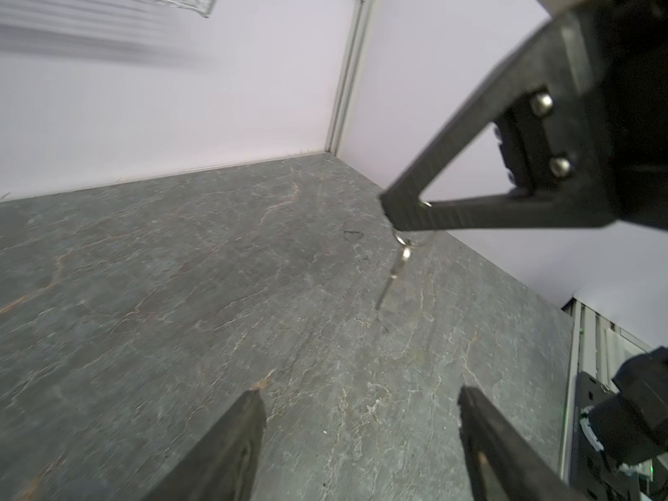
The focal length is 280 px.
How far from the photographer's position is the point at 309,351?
0.35 m

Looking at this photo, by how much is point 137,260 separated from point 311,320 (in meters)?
0.24

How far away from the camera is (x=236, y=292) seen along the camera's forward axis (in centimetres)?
38.8

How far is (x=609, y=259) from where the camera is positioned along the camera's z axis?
0.52m

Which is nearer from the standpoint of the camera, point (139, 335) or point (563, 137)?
point (563, 137)

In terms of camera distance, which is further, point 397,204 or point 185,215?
point 185,215

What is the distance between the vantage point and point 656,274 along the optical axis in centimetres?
48.0

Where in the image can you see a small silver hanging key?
[395, 270]

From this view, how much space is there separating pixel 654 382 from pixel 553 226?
346 mm

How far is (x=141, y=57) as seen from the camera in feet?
1.51

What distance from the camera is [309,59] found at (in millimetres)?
663

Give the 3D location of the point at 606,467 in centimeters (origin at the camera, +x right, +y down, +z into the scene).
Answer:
(32.5, 24.2, 31.2)

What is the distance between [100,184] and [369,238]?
1.491ft

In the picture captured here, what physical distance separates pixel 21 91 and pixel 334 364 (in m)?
0.52

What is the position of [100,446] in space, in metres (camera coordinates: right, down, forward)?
(-0.188, 0.149, 0.247)

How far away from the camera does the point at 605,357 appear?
1.523 ft

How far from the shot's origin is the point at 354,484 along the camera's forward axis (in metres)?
0.26

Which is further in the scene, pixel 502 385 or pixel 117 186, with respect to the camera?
pixel 117 186
